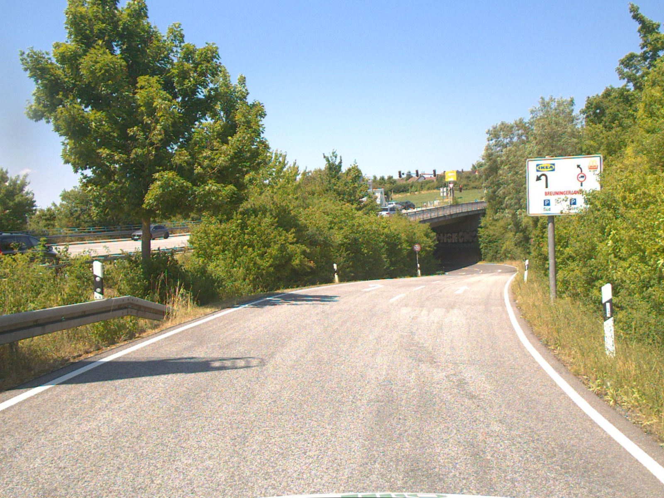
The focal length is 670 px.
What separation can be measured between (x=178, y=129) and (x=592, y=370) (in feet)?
39.4

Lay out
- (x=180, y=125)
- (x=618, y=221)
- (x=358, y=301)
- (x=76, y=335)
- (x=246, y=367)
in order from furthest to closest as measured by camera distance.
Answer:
(x=358, y=301) → (x=180, y=125) → (x=618, y=221) → (x=76, y=335) → (x=246, y=367)

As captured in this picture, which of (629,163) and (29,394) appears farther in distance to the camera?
(629,163)

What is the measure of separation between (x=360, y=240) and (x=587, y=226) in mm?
22380

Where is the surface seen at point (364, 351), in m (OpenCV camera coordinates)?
(0.45, 1.38, 9.43)

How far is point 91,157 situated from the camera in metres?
15.2

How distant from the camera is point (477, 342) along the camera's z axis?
10.6 m

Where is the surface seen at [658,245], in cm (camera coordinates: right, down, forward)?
(425, -4, 855)

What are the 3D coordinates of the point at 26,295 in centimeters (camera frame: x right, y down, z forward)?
(-476, 69, 1066)

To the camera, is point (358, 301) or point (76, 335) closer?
point (76, 335)

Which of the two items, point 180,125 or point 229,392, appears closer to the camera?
point 229,392

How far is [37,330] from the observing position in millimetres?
8197

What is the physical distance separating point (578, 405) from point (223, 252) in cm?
1963

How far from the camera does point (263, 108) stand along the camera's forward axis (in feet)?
88.8

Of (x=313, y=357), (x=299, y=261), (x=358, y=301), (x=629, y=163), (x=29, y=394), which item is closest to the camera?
(x=29, y=394)

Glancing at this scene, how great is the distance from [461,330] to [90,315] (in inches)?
247

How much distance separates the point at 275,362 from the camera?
851 centimetres

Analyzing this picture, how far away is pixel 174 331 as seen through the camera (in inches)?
438

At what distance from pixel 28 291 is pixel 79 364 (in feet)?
11.5

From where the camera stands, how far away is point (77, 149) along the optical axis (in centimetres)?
1594

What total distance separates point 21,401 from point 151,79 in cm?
1073

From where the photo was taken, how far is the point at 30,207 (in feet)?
199

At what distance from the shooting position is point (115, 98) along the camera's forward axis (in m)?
16.1
